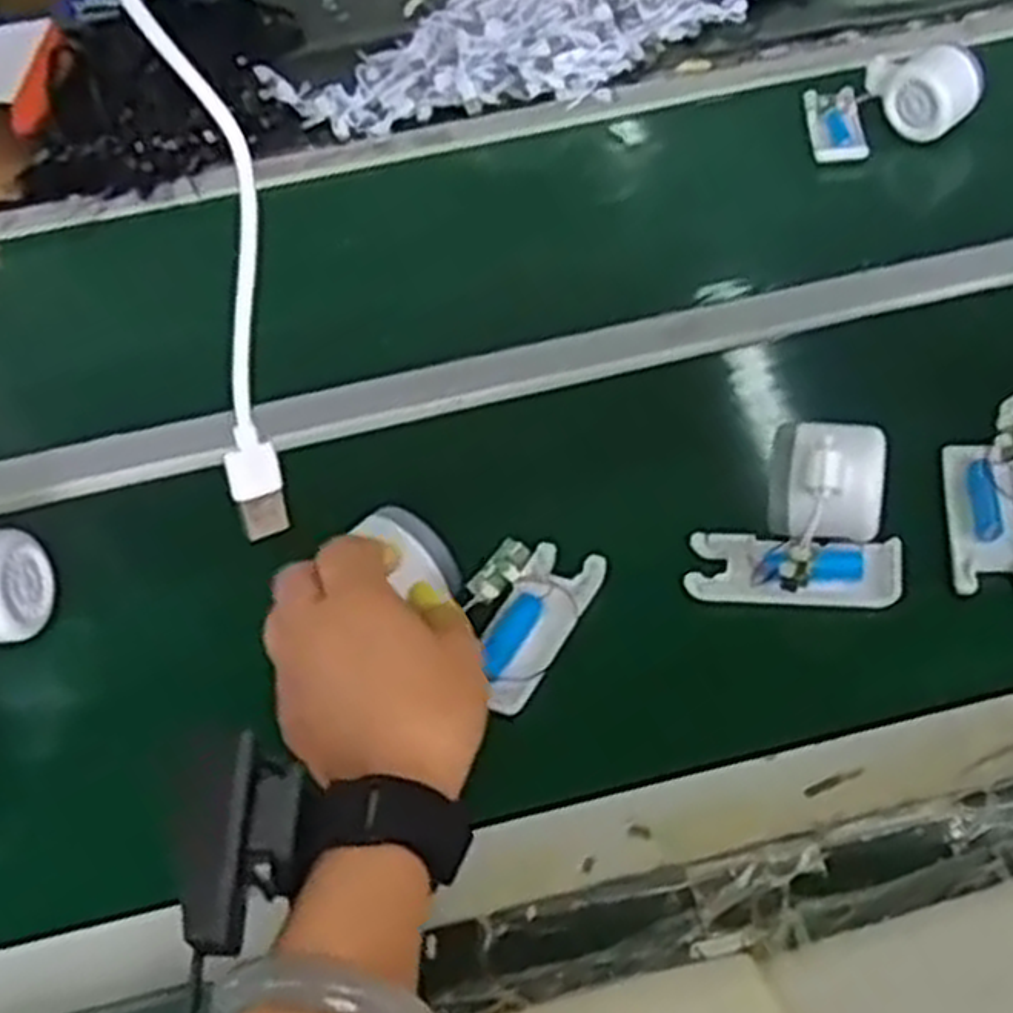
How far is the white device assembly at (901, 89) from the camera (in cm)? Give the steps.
Endpoints: (805, 123), (985, 80)
True size ≈ 14.3 cm
Size in the image = √((985 − 805)² + (123 − 80)²) = 185 px
Focal length ≈ 1140 px
Depth = focal length × true size ÷ size in the image = 1140 × 14.3 ÷ 185 = 88.1 cm
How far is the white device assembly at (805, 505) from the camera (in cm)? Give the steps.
Endpoints: (690, 543), (902, 543)
True size ≈ 10.5 cm
Size in the image = 902 − 690 = 212 px
Depth = focal length × true size ÷ size in the image = 1140 × 10.5 ÷ 212 = 56.5 cm
